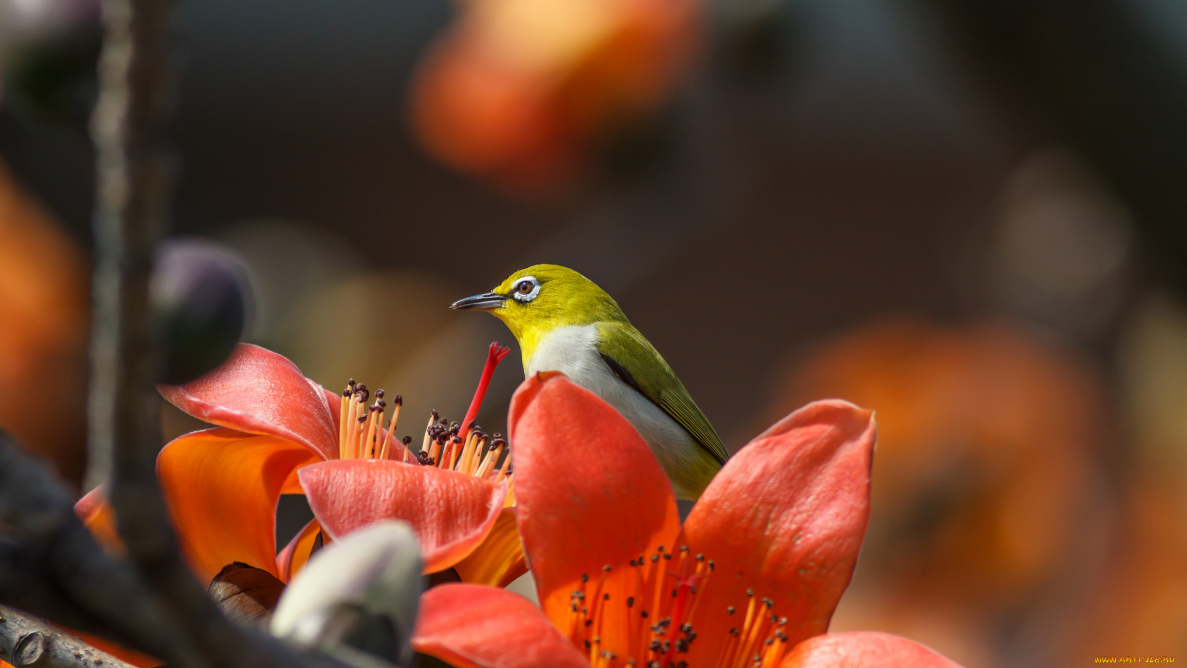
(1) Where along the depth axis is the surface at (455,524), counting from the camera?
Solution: 10.7in.
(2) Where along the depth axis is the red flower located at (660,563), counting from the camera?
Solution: 11.9in.
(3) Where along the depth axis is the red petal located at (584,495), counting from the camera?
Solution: 11.2in.
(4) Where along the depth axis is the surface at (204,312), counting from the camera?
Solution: 9.6in.
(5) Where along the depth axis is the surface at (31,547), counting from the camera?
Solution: 8.0in.
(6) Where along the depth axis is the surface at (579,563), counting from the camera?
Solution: 11.3in.
